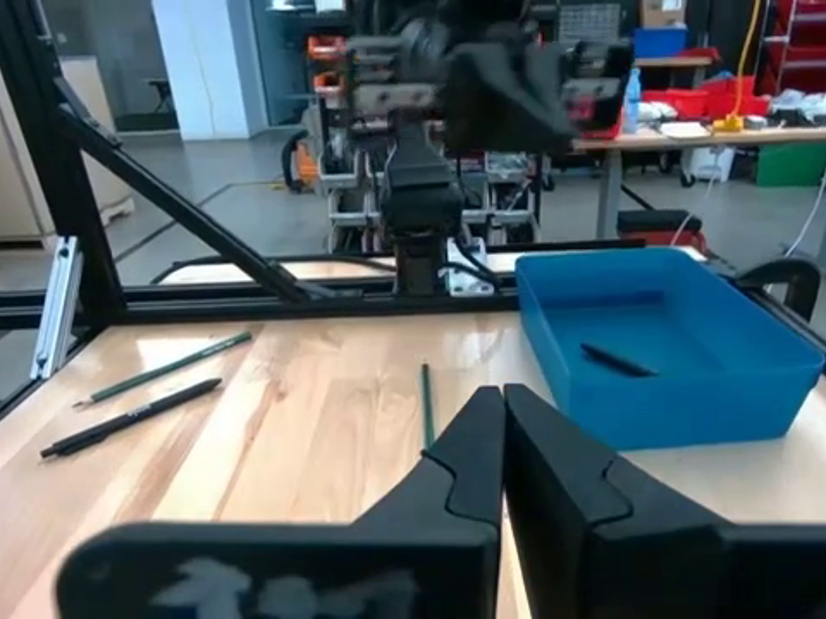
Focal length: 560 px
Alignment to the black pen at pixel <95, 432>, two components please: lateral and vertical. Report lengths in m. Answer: 0.288 m to the left, 0.187 m down
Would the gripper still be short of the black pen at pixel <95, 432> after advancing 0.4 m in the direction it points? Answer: No
